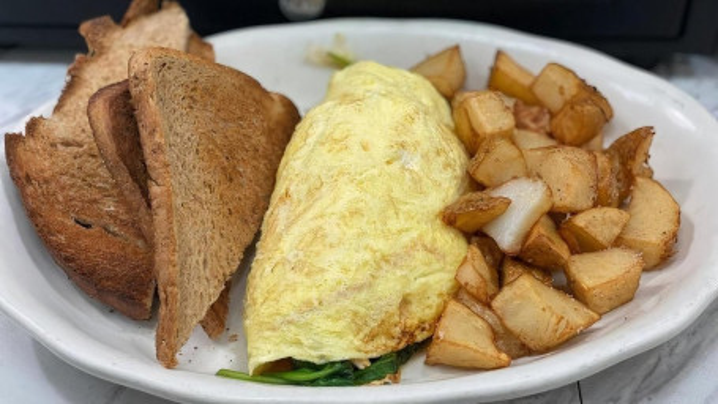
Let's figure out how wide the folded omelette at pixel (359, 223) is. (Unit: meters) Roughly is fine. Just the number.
0.08

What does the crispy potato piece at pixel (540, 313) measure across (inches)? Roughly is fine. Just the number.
1

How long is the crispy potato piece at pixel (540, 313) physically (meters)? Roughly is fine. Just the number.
0.04

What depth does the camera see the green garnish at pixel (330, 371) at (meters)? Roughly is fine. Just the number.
0.47

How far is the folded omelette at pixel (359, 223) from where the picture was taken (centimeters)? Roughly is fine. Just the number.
48

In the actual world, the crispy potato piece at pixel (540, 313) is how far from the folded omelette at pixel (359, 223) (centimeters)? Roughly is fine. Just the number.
8

